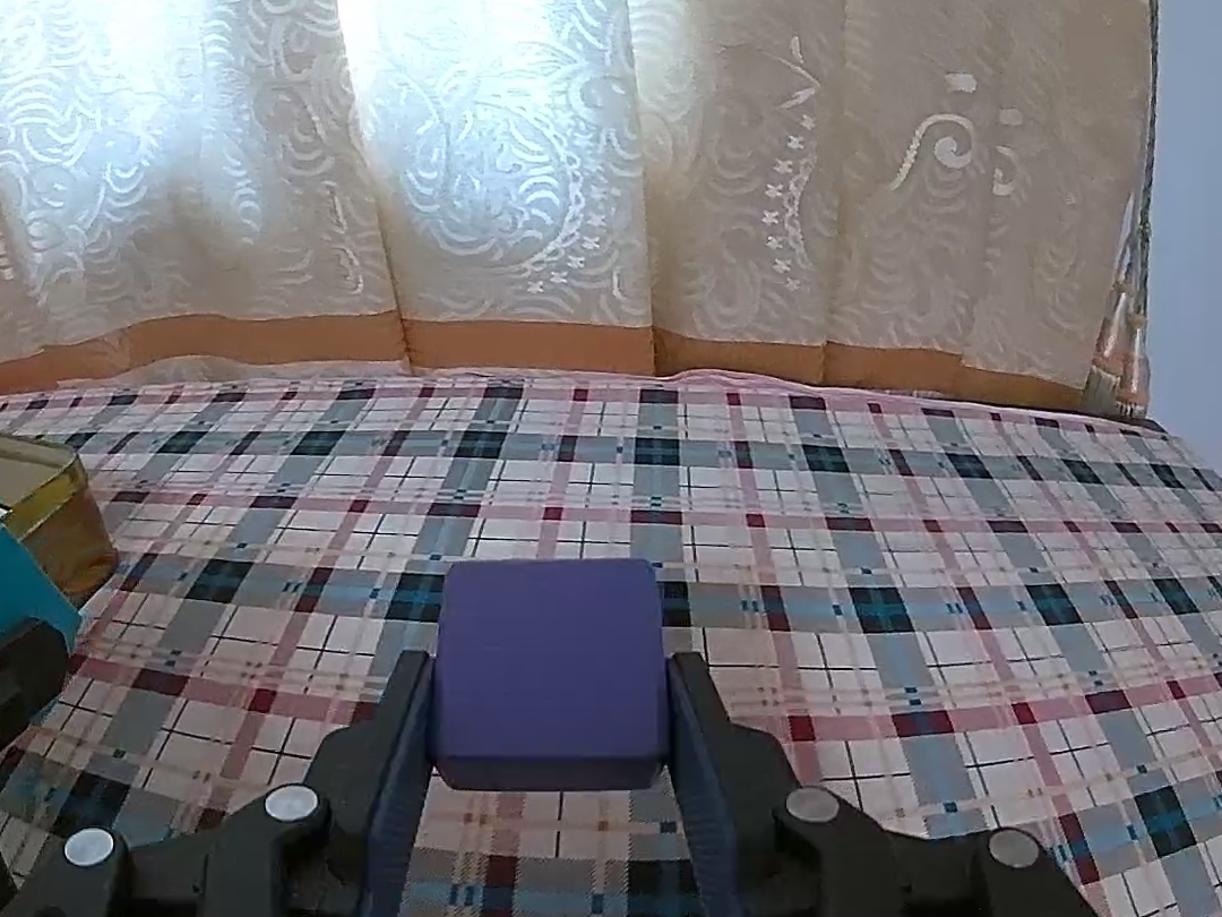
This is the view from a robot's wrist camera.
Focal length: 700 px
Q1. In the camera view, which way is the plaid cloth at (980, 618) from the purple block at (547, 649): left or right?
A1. right

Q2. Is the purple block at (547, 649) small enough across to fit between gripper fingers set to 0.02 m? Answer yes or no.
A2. no

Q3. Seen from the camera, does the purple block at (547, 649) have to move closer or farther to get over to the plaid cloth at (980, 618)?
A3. farther

